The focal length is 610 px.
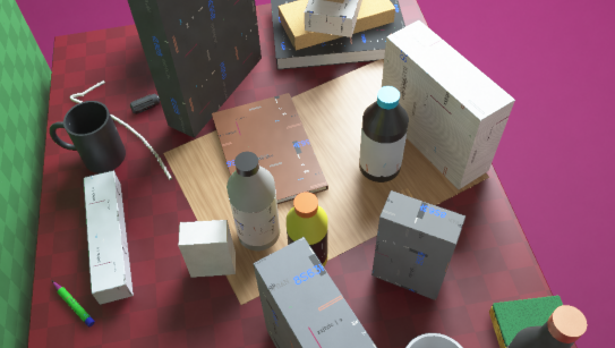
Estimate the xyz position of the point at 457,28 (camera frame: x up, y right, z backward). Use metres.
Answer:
(0.550, 0.566, -2.326)

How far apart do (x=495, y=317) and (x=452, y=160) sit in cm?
23.1

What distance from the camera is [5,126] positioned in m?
0.955

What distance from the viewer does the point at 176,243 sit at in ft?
2.943

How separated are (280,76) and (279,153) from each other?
18.1 cm

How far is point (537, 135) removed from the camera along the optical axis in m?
2.031

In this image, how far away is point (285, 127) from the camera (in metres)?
0.997

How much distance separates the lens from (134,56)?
44.10 inches

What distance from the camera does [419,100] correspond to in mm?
903

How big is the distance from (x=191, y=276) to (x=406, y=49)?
442 millimetres

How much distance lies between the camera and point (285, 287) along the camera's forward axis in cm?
64.1

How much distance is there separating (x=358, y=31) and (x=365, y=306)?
50.7cm

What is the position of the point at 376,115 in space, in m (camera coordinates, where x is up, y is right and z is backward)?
(0.081, 0.095, -0.847)

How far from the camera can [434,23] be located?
234.7 centimetres
